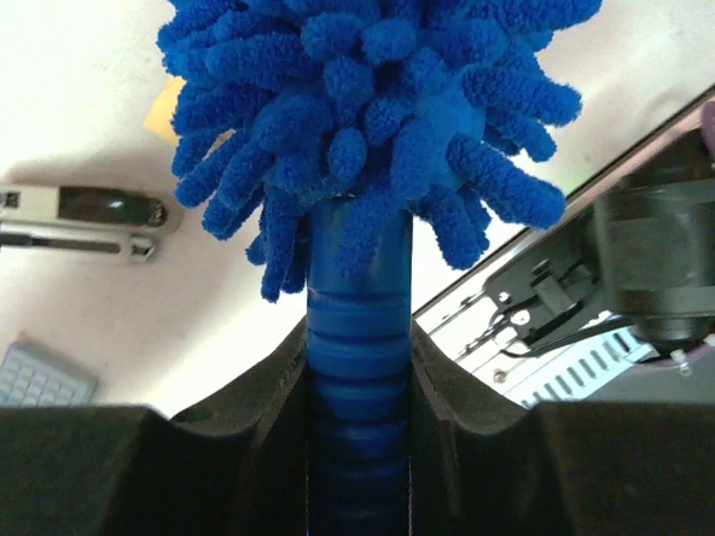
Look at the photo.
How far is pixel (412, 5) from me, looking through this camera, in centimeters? 9.0 cm
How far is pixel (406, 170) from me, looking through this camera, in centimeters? 8.7 cm
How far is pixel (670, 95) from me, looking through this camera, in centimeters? 34.8 cm
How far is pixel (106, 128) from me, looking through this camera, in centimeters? 39.9 cm
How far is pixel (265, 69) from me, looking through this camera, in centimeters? 9.1 cm
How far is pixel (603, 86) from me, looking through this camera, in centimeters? 35.3 cm
